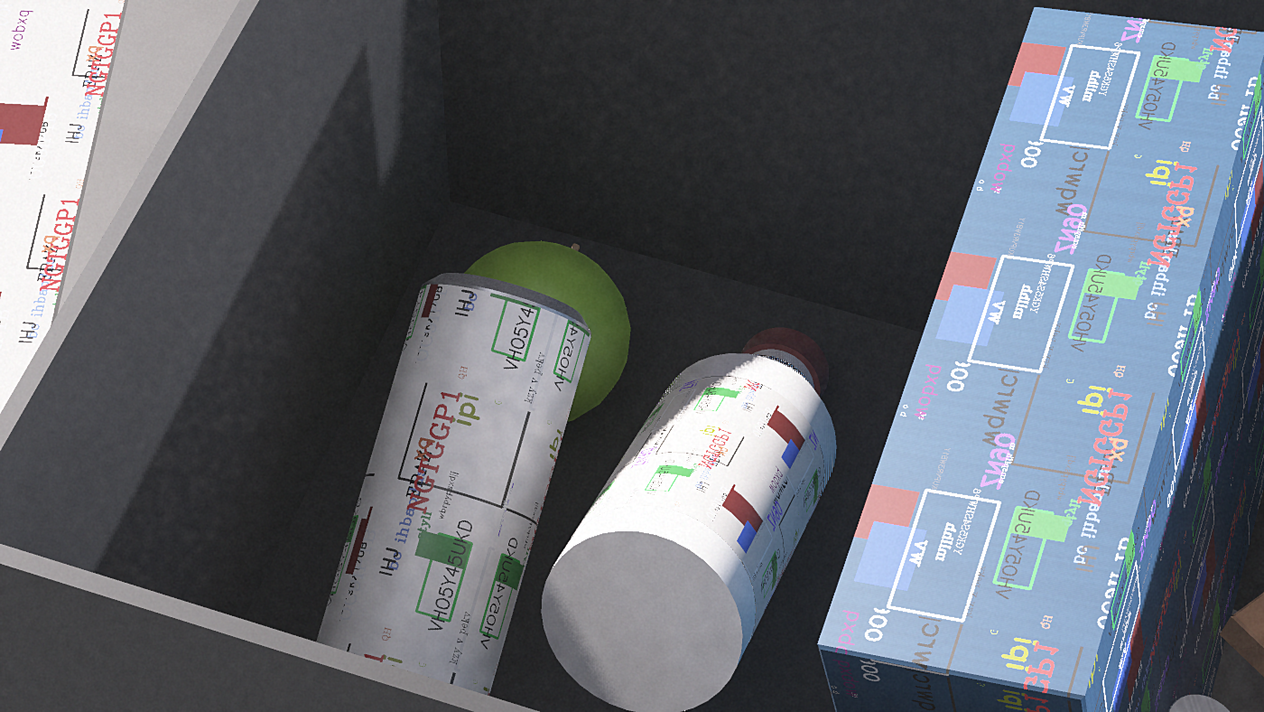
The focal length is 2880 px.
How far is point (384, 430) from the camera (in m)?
0.848
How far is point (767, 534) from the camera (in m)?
0.817
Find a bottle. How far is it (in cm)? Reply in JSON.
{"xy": [694, 528], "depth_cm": 79.1}
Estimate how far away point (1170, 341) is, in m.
0.708
